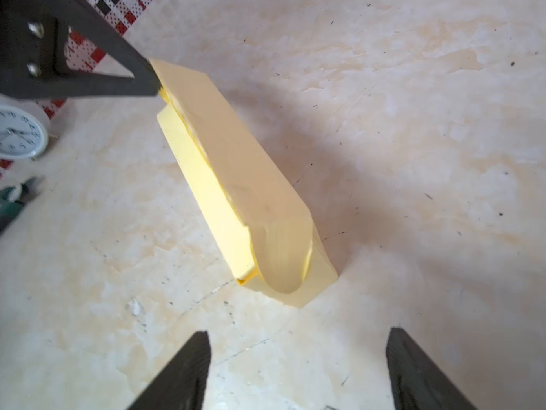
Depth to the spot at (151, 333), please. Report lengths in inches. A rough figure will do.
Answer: 10 inches
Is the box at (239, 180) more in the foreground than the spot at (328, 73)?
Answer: Yes
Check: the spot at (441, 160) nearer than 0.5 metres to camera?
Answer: Yes
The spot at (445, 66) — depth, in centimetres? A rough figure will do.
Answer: 24 centimetres
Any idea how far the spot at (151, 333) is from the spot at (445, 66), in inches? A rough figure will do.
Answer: 14 inches
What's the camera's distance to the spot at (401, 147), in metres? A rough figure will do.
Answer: 0.23 metres
